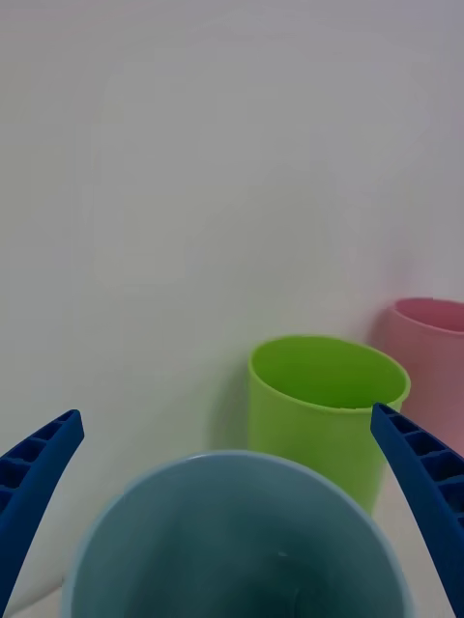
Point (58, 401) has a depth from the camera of 337 mm.
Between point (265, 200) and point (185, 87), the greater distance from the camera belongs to point (265, 200).
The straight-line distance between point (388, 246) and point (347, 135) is 185 mm.
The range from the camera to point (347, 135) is 455 mm.
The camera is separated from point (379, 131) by 487 mm.
